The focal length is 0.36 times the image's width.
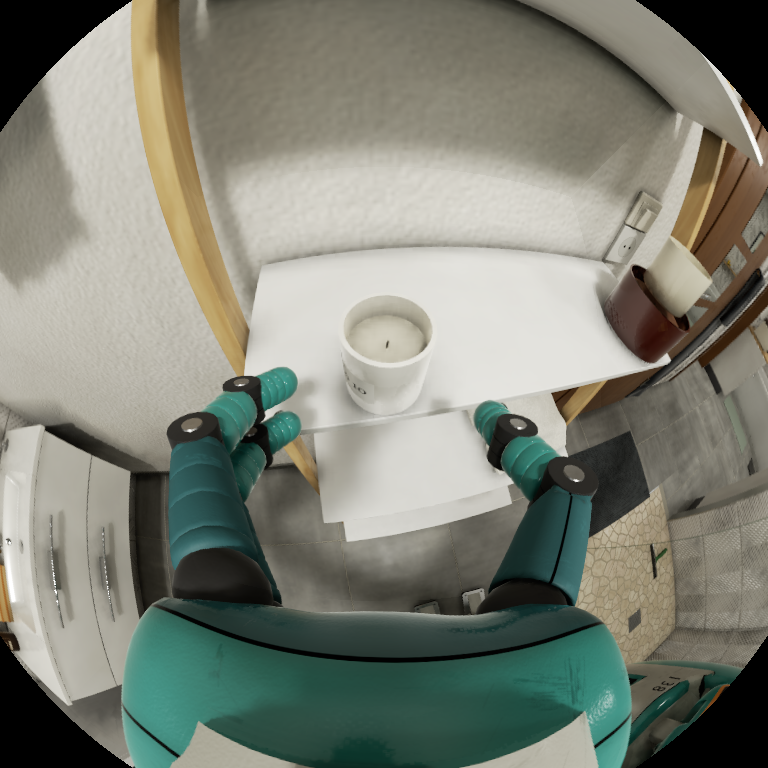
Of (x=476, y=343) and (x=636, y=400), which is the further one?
(x=636, y=400)

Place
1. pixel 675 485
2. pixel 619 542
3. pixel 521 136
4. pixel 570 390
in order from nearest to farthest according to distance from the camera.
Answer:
pixel 521 136 → pixel 570 390 → pixel 619 542 → pixel 675 485

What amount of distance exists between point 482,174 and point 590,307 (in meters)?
0.22

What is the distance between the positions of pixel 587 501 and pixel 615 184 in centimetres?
45.9

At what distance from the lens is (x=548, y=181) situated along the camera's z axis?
24.0 centimetres

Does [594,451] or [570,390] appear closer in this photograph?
[570,390]

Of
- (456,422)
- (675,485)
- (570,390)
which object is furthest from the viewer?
(675,485)

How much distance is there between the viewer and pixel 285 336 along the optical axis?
0.24 m

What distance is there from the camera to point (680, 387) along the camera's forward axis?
1.45 meters

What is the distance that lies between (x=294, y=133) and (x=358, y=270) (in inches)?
6.67

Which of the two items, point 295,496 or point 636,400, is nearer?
point 295,496

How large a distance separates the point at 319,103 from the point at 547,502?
1.034ft

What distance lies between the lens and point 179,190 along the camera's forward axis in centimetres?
11.1

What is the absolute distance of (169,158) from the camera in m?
0.09

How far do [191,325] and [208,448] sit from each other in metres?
0.41

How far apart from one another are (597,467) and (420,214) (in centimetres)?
157.0

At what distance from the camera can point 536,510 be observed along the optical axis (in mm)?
63

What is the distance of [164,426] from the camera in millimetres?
625

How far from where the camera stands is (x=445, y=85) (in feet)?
0.47

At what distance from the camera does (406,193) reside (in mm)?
256

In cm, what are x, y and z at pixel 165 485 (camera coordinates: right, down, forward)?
(-112.3, 52.2, 104.3)

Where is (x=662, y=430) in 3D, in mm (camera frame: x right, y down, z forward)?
(2029, 339, 1261)

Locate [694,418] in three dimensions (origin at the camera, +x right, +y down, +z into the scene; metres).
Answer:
(2.748, 0.305, 1.306)
